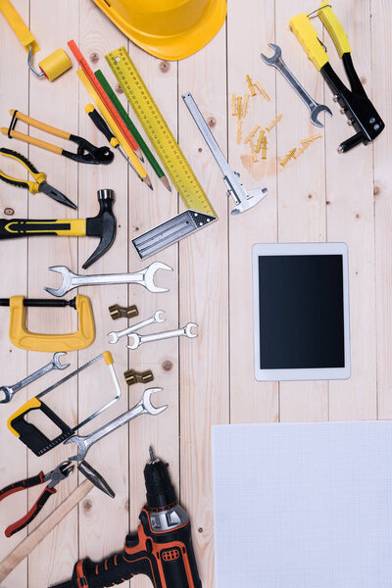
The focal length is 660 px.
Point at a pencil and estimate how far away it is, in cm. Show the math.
Pixel: (132, 129)
Edges: (97, 70), (171, 191)
Size in pixels = √((171 - 97)² + (191 - 70)²) = 142 px
True size ≈ 24.8 cm
Distance = focal length × true size / size in pixels = 660 × 24.8 / 142 = 115.3 cm
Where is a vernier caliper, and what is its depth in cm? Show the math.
Pixel: (222, 163)
Edges: (183, 94), (250, 207)
Size in pixels = √((250 - 183)² + (207 - 94)²) = 131 px
True size ≈ 23.0 cm
Distance = focal length × true size / size in pixels = 660 × 23.0 / 131 = 115.9 cm
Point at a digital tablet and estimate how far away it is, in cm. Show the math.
Pixel: (301, 311)
Edges: (299, 243), (303, 379)
Size in pixels = √((303 - 299)² + (379 - 243)²) = 136 px
True size ≈ 23.8 cm
Distance = focal length × true size / size in pixels = 660 × 23.8 / 136 = 115.5 cm
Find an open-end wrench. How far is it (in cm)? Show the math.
Pixel: (108, 278)
Edges: (45, 287), (171, 270)
Size in pixels = √((171 - 45)² + (287 - 270)²) = 127 px
True size ≈ 22.2 cm
Distance = focal length × true size / size in pixels = 660 × 22.2 / 127 = 115.4 cm
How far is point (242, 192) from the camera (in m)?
1.165
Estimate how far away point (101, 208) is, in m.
1.149
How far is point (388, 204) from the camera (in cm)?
118.5
